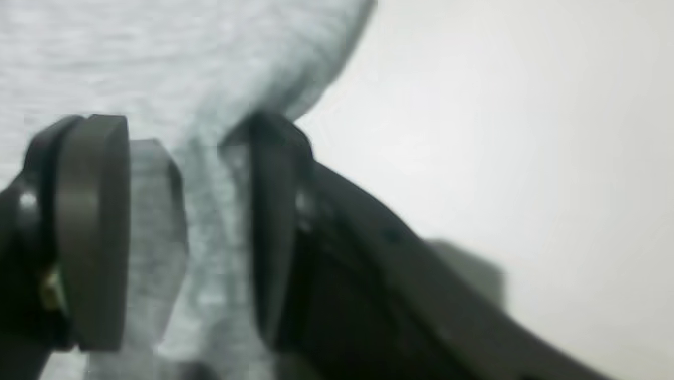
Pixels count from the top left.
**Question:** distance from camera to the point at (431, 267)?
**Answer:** Around 7.6 centimeters.

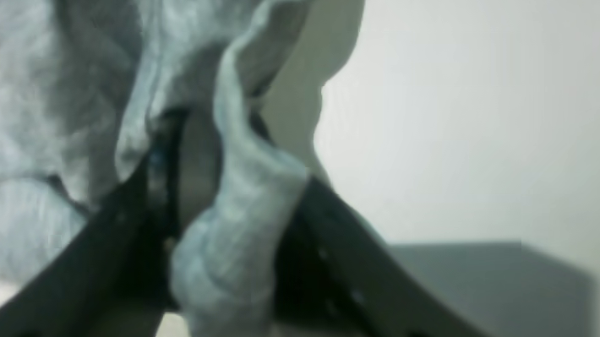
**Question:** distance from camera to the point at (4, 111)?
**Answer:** Around 11.0 centimeters.

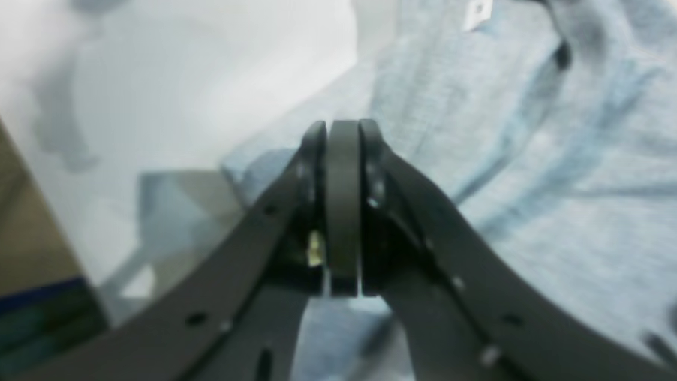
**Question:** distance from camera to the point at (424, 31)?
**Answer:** Around 19.4 centimeters.

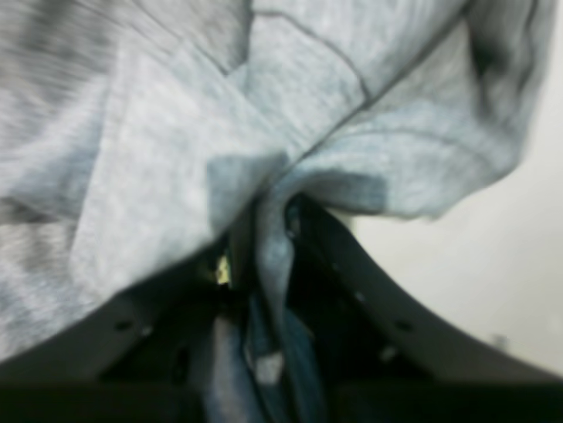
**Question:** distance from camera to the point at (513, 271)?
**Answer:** Around 13.3 centimeters.

